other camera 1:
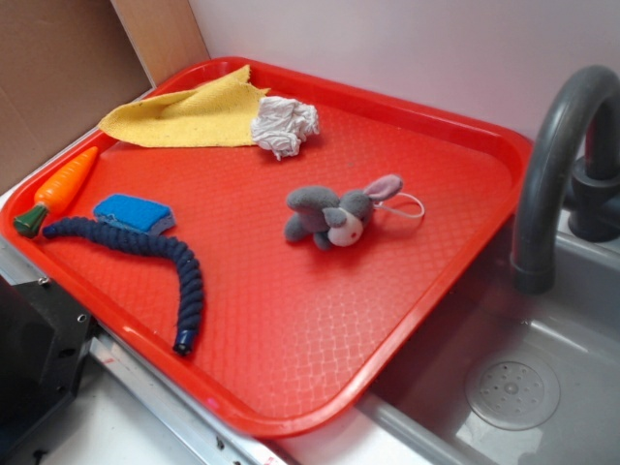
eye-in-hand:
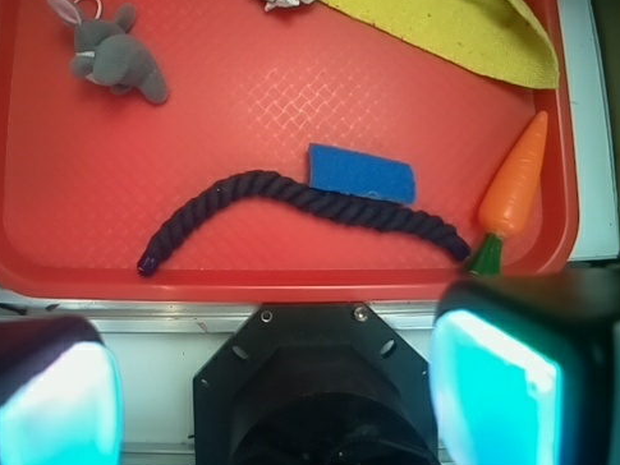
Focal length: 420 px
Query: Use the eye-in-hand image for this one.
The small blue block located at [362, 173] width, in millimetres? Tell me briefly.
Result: About 27 mm.
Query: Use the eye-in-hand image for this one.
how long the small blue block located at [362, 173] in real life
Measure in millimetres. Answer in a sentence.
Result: It measures roughly 71 mm.
